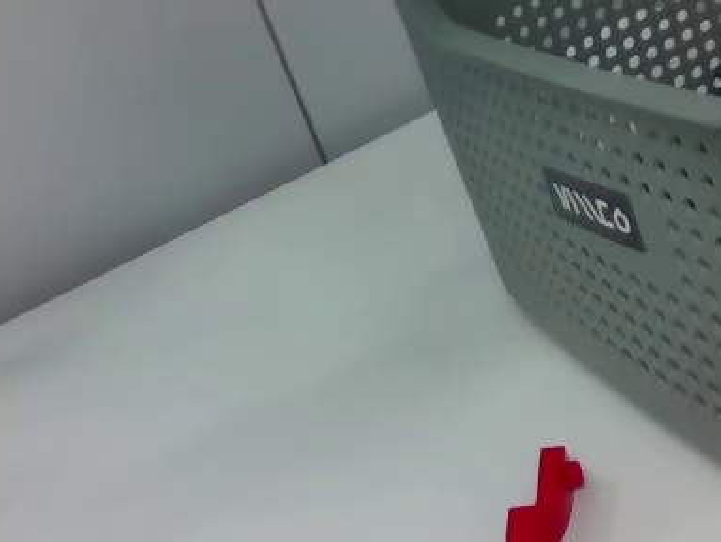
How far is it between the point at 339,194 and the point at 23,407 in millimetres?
240

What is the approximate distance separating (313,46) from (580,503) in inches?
18.14

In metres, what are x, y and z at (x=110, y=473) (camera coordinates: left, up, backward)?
(0.124, -0.100, -0.560)

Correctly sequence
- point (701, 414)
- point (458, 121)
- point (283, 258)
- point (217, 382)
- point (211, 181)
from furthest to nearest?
point (211, 181)
point (283, 258)
point (217, 382)
point (458, 121)
point (701, 414)

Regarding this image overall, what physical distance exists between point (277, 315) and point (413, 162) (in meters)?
0.17

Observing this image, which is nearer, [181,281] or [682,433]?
[682,433]

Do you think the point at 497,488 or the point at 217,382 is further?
the point at 217,382

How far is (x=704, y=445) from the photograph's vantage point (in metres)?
0.41

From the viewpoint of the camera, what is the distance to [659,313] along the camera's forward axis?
0.38 m

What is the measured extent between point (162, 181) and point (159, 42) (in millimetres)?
98

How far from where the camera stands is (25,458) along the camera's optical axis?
23.77 inches

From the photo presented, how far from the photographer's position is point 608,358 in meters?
0.44

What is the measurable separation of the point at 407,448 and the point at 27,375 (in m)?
0.30

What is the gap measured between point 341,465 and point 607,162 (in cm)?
20.1

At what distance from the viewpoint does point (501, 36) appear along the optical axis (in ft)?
1.77

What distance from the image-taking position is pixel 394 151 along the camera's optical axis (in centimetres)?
77.3

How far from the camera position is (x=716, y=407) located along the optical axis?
38.0cm

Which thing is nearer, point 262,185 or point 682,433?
point 682,433

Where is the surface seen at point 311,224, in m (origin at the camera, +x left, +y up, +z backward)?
(0.031, 0.029, -0.720)

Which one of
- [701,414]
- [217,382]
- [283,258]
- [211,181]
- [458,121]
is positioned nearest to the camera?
[701,414]

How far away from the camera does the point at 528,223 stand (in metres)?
0.46

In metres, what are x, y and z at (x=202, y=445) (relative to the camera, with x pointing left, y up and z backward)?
(0.077, -0.085, -0.551)

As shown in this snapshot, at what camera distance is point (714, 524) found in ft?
1.28
